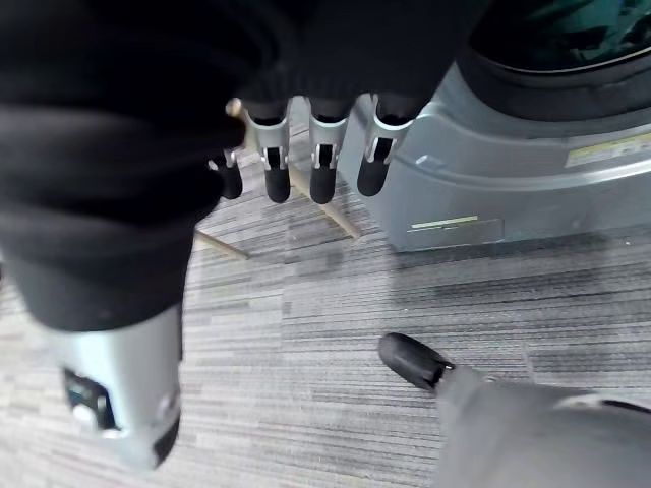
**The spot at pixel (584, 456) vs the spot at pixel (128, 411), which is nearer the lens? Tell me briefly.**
The spot at pixel (128, 411), by the look of it.

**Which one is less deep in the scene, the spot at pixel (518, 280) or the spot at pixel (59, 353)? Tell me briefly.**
The spot at pixel (59, 353) is closer.

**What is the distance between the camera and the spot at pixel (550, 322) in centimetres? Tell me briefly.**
Estimated at 53.2 centimeters.

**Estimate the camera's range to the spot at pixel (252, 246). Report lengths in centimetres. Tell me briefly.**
Estimated at 83.1 centimeters.

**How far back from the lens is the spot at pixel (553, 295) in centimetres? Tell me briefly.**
Estimated at 53.6 centimeters.

